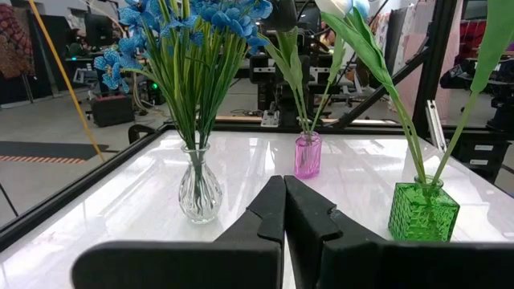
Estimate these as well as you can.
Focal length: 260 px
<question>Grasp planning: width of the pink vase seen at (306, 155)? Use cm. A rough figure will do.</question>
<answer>About 5 cm</answer>
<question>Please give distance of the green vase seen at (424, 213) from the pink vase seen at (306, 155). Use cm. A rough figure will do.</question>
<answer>About 23 cm</answer>
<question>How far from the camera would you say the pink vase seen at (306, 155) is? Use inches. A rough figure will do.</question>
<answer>About 19 in</answer>
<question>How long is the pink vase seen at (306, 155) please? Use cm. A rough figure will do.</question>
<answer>About 9 cm</answer>
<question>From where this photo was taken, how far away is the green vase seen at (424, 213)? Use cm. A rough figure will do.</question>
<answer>About 30 cm</answer>
